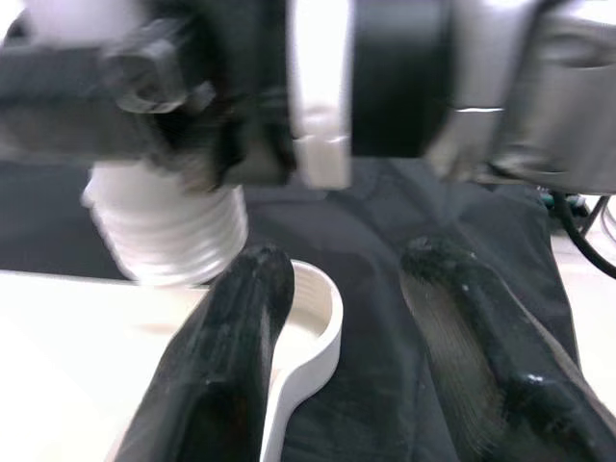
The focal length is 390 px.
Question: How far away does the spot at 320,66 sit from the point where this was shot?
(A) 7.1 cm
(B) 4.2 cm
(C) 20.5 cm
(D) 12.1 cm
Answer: (A) 7.1 cm

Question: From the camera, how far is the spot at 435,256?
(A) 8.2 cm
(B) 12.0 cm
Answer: (A) 8.2 cm

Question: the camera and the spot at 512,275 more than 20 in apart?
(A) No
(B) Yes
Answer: (A) No

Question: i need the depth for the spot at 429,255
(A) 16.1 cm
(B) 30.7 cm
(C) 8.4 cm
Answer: (C) 8.4 cm

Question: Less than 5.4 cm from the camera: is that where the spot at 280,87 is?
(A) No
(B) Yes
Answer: (A) No

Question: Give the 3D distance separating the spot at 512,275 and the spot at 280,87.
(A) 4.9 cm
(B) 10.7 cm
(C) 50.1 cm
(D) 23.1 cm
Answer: (D) 23.1 cm

